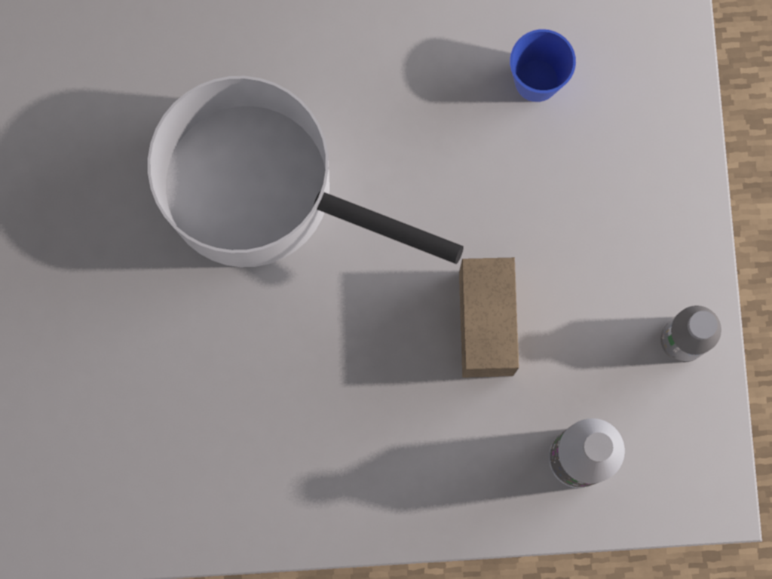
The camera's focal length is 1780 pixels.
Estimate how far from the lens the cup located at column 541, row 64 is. 2.10 m
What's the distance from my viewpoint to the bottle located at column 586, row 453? 1.83 m
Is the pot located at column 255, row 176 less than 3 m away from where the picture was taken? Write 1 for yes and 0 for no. 1
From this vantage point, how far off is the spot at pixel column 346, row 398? 2.04 m
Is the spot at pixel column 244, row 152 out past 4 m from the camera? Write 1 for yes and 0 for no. 0
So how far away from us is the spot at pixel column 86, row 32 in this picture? 2.11 m
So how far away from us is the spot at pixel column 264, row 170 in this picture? 2.08 m
